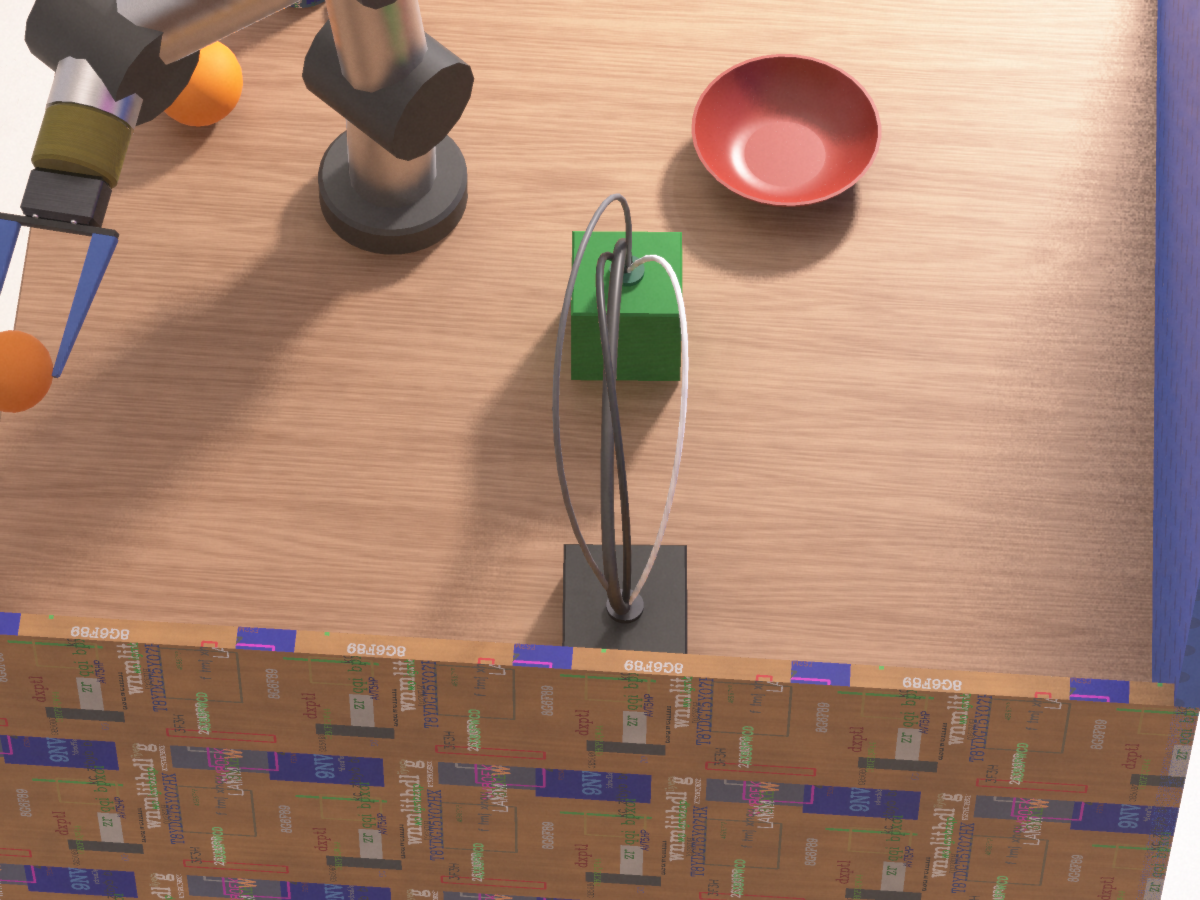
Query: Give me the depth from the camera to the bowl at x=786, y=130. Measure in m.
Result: 4.36m
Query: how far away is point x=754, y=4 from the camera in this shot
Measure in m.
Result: 4.44m
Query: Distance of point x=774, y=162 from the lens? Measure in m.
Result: 4.34m
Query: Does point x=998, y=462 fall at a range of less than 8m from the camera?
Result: yes
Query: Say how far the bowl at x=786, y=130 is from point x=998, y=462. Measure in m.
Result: 0.38m
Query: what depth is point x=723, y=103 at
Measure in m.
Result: 4.35m
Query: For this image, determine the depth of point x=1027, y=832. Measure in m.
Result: 4.01m
